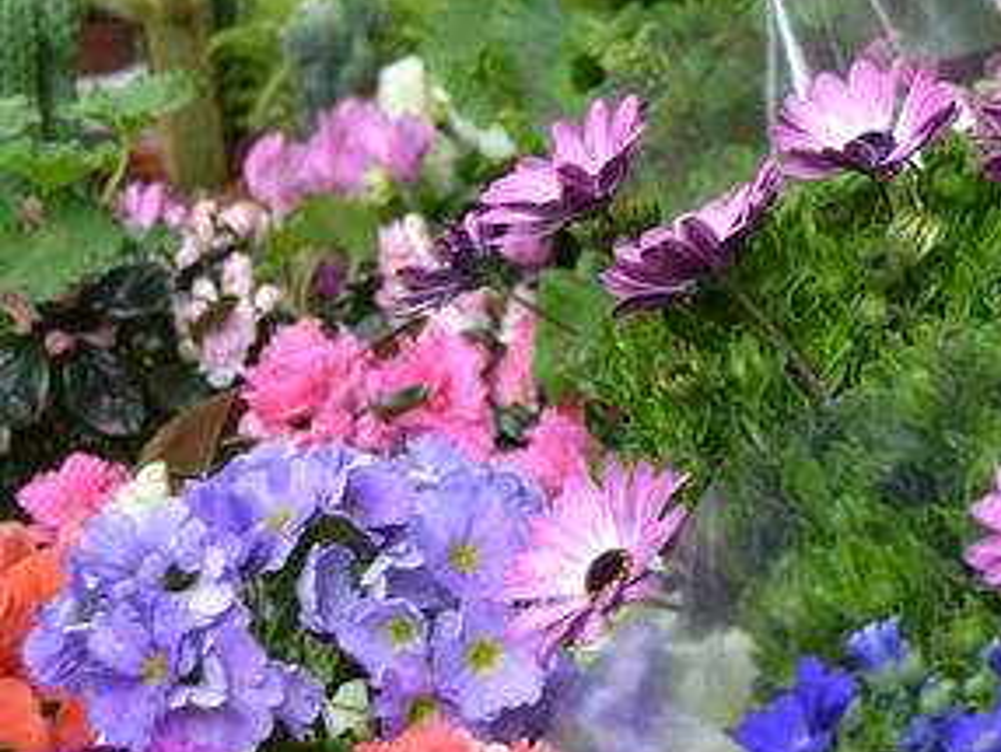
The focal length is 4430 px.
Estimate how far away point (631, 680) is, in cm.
116.1
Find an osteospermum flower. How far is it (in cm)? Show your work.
Pixel: (593, 554)
Edges: (516, 638), (666, 470)
Size in the image = √((666 − 516)² + (638 − 470)²) = 225 px
True size ≈ 6.4 cm
Depth = focal length × true size ÷ size in the image = 4430 × 6.4 ÷ 225 = 126.0 cm
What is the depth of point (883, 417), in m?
1.20
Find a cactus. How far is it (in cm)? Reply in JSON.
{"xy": [166, 33], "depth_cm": 208.6}
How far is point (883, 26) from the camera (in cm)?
150.6
